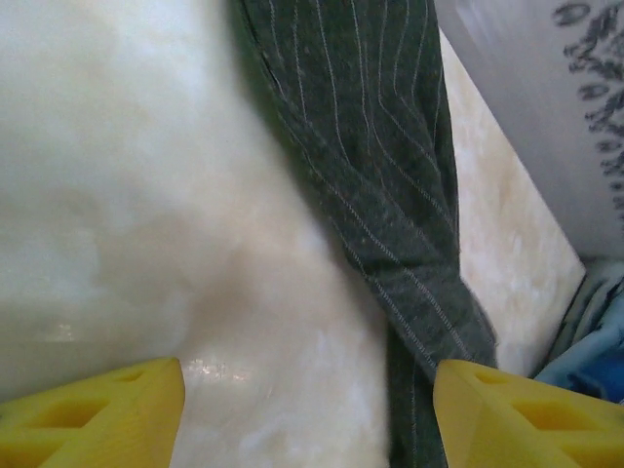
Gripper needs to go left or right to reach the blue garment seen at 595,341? right
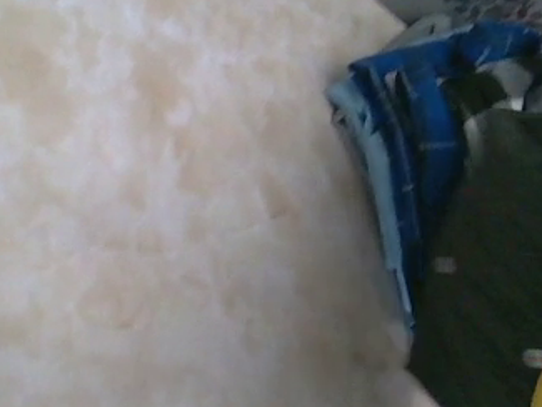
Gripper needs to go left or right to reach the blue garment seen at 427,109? right
